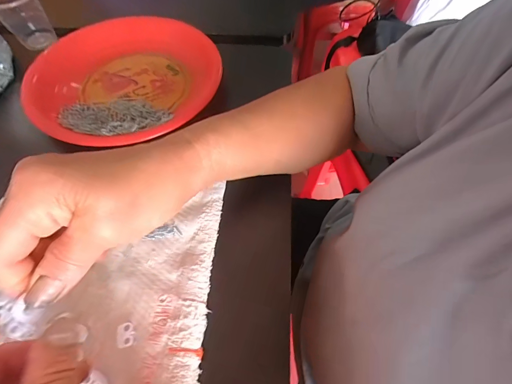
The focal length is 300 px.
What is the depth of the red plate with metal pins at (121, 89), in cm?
38.9
